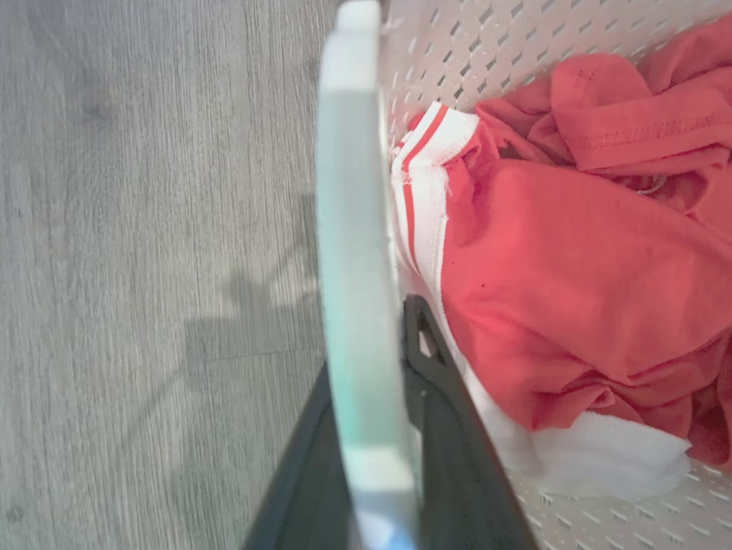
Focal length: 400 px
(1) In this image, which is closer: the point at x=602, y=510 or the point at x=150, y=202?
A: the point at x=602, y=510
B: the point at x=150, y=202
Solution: A: the point at x=602, y=510
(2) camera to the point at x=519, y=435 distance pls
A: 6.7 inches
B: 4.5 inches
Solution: A: 6.7 inches
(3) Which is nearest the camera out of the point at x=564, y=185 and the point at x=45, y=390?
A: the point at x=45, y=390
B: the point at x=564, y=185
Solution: B: the point at x=564, y=185
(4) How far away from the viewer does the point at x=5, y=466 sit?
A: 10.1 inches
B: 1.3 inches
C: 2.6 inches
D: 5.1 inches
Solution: A: 10.1 inches
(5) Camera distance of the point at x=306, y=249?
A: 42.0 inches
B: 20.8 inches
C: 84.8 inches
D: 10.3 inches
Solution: D: 10.3 inches
